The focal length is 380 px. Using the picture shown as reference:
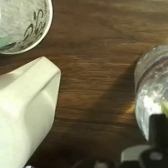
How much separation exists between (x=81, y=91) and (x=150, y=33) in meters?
0.092

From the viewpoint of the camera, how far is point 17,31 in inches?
12.39

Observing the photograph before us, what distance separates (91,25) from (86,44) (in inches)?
0.75

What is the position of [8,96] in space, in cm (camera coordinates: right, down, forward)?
(-5.7, 0.9, 30.1)

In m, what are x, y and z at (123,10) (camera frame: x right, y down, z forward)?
(0.039, -0.072, 0.371)

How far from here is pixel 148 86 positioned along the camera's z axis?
0.752 ft

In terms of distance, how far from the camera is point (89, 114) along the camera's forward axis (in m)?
0.397

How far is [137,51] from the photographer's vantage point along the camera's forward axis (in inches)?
14.85

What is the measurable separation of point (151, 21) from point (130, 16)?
2.1 cm

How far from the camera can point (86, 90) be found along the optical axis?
1.287ft

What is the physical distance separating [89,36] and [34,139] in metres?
0.118

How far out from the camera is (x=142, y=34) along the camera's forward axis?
37.3 cm

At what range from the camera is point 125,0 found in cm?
36.9

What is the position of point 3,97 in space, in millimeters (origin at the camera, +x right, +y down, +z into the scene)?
(-60, 10, 300)

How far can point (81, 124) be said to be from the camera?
0.400 metres

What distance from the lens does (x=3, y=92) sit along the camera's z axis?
303 millimetres
